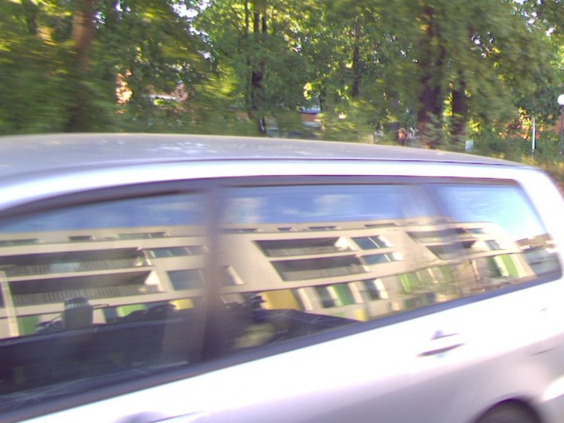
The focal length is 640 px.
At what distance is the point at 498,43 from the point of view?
7938 millimetres

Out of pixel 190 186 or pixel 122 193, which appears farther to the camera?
pixel 190 186

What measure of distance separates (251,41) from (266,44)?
2.48ft

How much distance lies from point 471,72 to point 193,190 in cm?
672

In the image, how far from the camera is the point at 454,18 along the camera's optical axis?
731cm

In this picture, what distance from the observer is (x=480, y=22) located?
23.4 ft

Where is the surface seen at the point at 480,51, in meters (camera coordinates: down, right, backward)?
(-2.44, 3.13, -9.70)

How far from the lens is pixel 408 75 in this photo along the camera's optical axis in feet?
29.2

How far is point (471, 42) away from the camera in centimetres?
878

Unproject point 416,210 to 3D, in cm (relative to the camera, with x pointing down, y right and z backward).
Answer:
(0, 68, -322)

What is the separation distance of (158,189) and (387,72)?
756 centimetres

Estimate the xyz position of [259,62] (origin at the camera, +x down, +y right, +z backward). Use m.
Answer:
(-4.75, -0.72, -21.35)

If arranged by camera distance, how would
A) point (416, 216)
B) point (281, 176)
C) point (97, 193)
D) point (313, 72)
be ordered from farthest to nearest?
point (313, 72) → point (416, 216) → point (281, 176) → point (97, 193)

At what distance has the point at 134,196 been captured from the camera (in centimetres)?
168

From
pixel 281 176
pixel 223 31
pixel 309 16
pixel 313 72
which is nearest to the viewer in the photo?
pixel 281 176

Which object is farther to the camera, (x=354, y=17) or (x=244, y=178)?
(x=354, y=17)

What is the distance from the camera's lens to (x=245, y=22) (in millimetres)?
23141

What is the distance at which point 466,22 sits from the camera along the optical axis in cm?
713

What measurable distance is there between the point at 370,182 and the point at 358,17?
669 centimetres

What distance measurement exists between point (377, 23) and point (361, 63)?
16407mm

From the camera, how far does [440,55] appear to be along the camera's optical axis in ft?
30.1

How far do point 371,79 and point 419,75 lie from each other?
866mm

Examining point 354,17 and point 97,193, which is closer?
point 97,193
